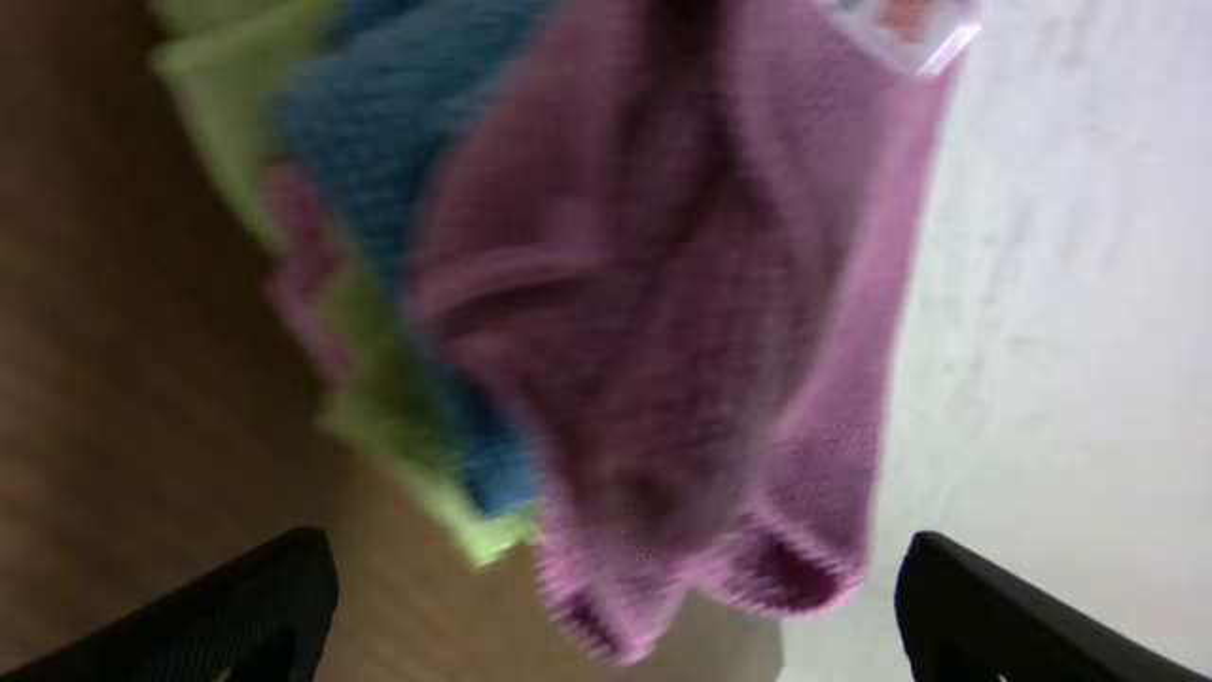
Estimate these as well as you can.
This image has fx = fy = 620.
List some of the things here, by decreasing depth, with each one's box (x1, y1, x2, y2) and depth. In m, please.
1. green cloth: [153, 0, 536, 566], 0.131 m
2. pink cloth: [415, 0, 951, 663], 0.109 m
3. blue cloth: [276, 0, 551, 517], 0.104 m

